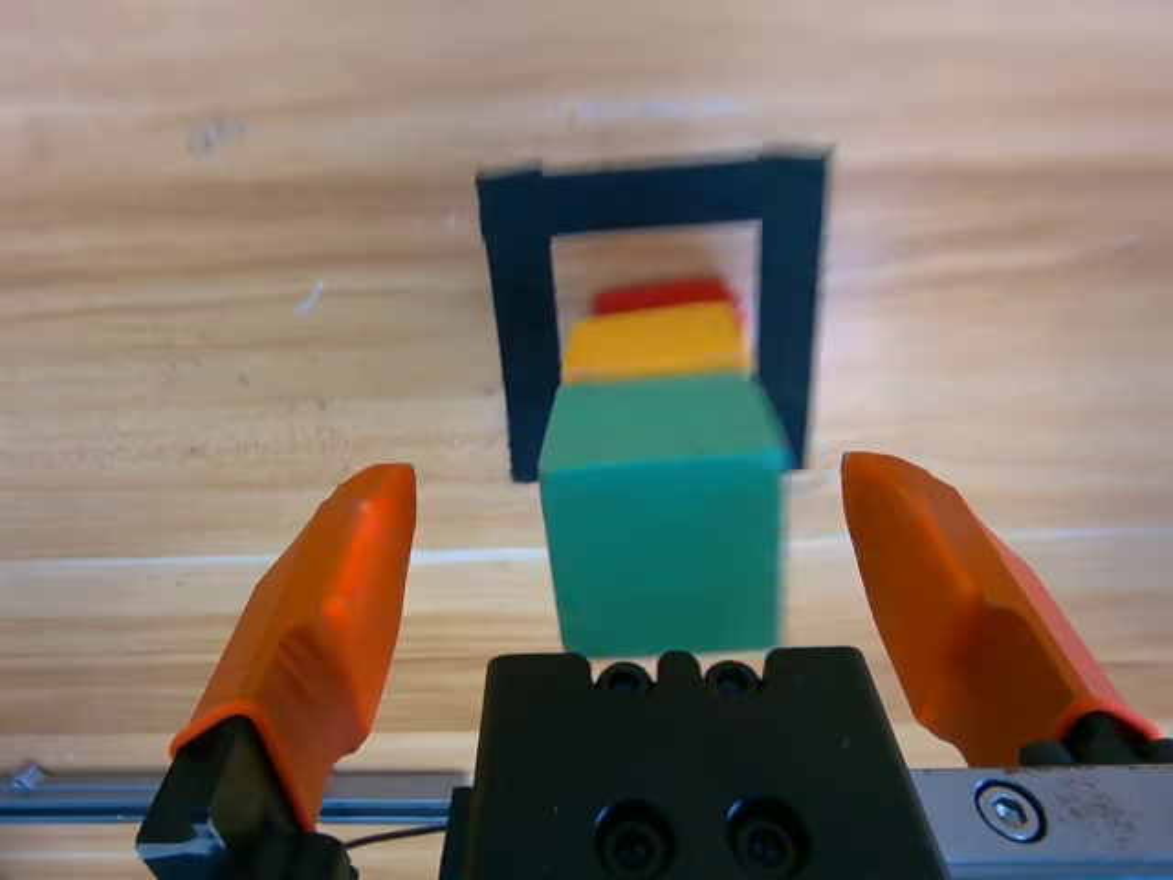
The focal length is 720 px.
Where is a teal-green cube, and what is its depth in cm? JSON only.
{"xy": [664, 505], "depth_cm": 12.6}
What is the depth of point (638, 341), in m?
0.178
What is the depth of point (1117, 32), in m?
0.190
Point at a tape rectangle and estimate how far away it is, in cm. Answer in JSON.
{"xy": [517, 351], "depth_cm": 23.5}
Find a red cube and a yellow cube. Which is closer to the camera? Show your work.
Red cube: pixel (664, 296), depth ≈ 22.5 cm
Yellow cube: pixel (655, 341), depth ≈ 17.7 cm
Depths: 17.7 < 22.5
Closer to the camera: yellow cube
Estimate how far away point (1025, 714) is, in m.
0.085
